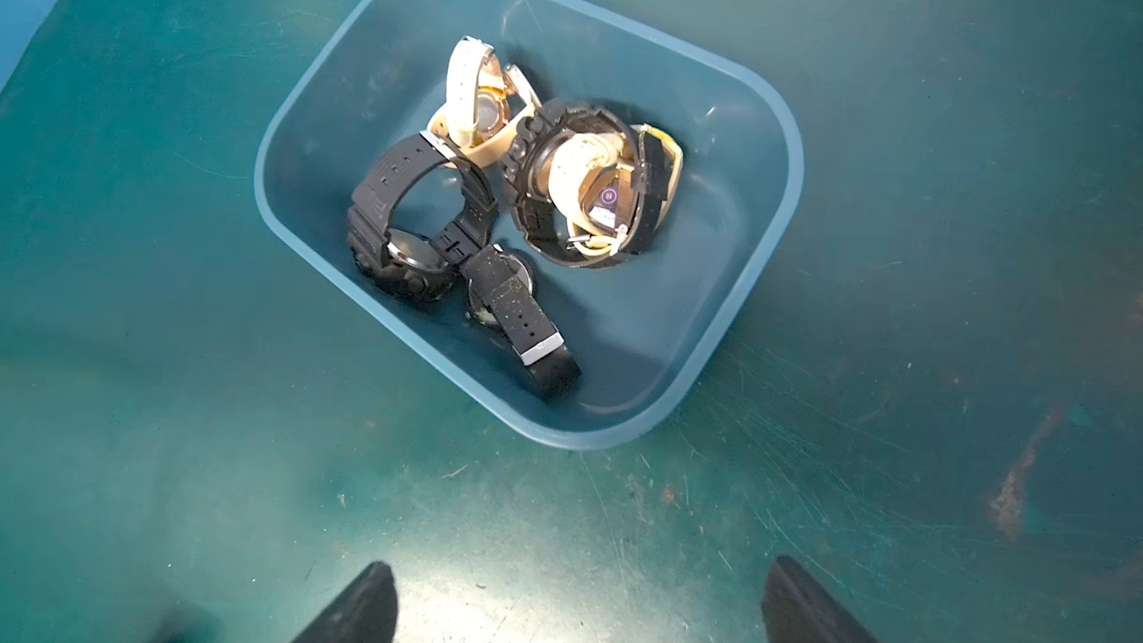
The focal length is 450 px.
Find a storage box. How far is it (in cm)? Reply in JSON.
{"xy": [704, 271], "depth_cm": 23.4}
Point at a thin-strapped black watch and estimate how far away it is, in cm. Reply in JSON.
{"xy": [524, 318], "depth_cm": 22.3}
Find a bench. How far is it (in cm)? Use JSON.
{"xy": [137, 443], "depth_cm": 28.4}
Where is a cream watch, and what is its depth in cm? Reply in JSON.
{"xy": [483, 109], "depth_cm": 24.2}
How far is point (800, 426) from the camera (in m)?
0.211
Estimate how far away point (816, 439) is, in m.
0.208
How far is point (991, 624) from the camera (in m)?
0.180
